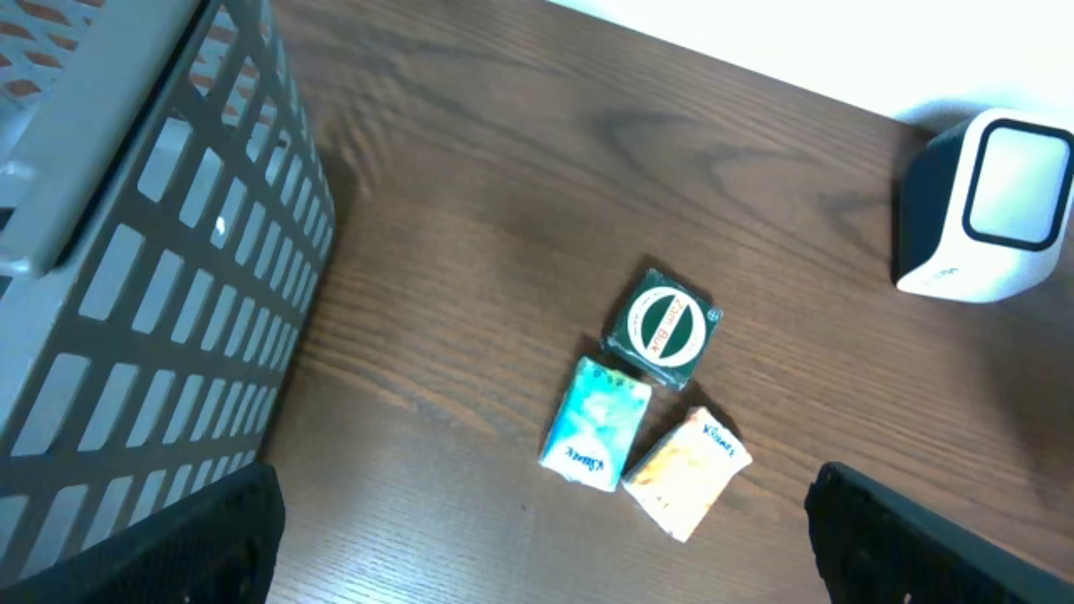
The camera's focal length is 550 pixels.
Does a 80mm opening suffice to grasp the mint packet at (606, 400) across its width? yes
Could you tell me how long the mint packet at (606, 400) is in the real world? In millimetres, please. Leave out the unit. 76
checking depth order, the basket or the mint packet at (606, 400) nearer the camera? basket
